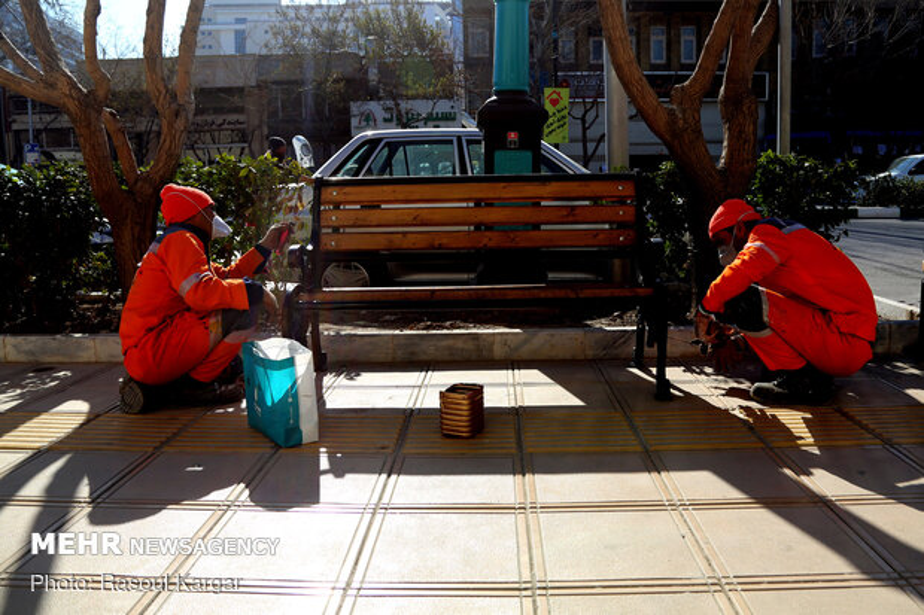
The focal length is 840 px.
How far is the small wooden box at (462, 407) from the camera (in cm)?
420.7
